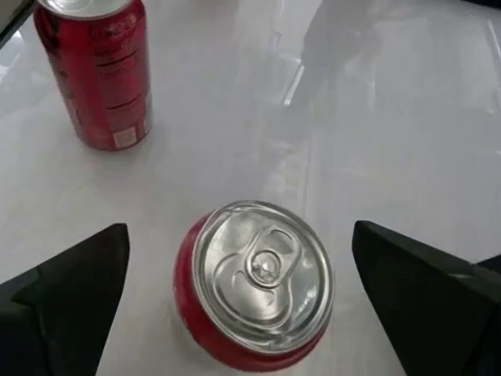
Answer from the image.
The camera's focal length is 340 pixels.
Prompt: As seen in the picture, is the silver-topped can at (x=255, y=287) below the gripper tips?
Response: yes

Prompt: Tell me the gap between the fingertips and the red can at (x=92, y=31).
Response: 145 millimeters

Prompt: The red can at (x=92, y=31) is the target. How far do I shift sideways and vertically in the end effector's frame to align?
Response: 72 millimeters to the left, then 70 millimeters up

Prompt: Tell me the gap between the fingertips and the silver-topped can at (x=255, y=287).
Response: 22 millimeters

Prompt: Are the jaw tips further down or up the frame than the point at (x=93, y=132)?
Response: down

